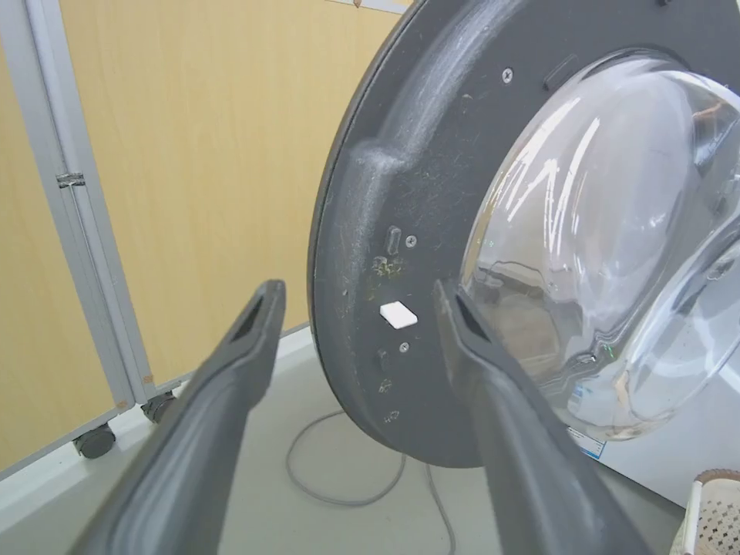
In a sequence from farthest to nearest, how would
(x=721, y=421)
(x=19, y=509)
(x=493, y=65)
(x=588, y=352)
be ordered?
(x=19, y=509) > (x=721, y=421) > (x=588, y=352) > (x=493, y=65)

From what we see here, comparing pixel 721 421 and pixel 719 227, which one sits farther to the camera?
pixel 721 421

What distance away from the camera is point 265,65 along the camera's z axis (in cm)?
66.4

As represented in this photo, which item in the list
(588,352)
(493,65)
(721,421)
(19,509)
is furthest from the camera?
(19,509)

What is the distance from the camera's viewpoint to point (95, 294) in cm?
62.5

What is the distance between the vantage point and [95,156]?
549 mm

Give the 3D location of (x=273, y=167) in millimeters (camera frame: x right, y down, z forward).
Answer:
(-195, -220, 748)

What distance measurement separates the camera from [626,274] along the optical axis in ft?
0.795

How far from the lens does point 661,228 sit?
9.44 inches

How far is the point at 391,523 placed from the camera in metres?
0.602

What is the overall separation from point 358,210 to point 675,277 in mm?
216

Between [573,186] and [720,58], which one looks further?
[720,58]

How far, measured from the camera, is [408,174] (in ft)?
0.678

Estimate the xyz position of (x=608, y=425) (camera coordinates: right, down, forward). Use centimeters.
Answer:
(18.1, 11.3, 28.4)

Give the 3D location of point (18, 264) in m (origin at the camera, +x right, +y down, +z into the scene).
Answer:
(-0.522, -0.019, 0.538)

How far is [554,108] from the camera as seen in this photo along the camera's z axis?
0.230 meters

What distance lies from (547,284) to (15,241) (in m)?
0.693

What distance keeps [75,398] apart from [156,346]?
156 mm

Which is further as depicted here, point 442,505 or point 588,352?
point 442,505

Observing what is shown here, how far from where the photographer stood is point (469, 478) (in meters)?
0.671

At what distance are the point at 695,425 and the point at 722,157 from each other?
475 millimetres

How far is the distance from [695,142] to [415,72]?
0.188 m

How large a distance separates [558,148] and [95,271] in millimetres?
690
